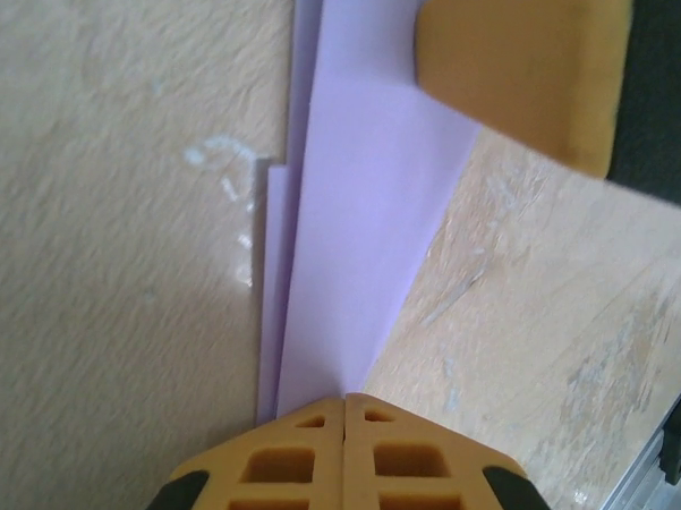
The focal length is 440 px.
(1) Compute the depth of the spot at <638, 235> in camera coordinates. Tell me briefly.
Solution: The depth at the spot at <638, 235> is 0.175 meters.
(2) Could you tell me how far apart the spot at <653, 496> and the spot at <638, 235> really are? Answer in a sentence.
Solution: As the crow flies, the spot at <653, 496> to the spot at <638, 235> is 0.270 meters.
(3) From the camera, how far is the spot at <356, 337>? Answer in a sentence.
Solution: From the viewpoint of this photo, the spot at <356, 337> is 0.092 meters away.
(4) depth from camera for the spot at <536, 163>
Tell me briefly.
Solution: The depth at the spot at <536, 163> is 0.116 meters.
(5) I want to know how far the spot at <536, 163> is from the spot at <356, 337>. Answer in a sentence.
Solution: From the spot at <536, 163> to the spot at <356, 337> it is 0.068 meters.
